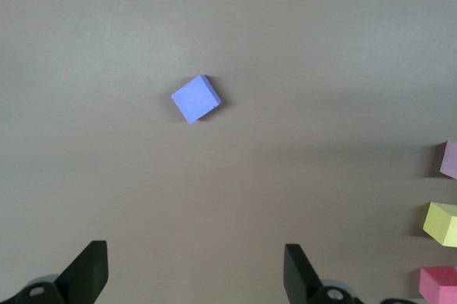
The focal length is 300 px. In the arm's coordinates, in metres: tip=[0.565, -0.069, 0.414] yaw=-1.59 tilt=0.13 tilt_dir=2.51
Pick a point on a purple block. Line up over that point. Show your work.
Purple block: pixel (195, 99)
Spot straight below the gripper: (226, 135)
Offset right in the picture ≈ -0.048 m
Offset up in the picture ≈ 0.071 m
Picture right, in the arm's axes = (cos(yaw), sin(yaw)) = (cos(-1.59), sin(-1.59)) = (-0.019, -1.000)
Picture up, in the arm's axes = (-sin(yaw), cos(yaw)) = (1.000, -0.019)
Move = offset right × picture right + offset up × picture up = -0.048 × (-0.019, -1.000) + 0.071 × (1.000, -0.019) = (0.072, 0.047) m
New position = tip + move = (0.565, -0.069) + (0.072, 0.047) = (0.637, -0.022) m
Distance to move = √(0.072² + 0.047²) = 0.086 m
Lined up to begin with (within 0.02 m)? 0.086 ≥ 0.02, so no
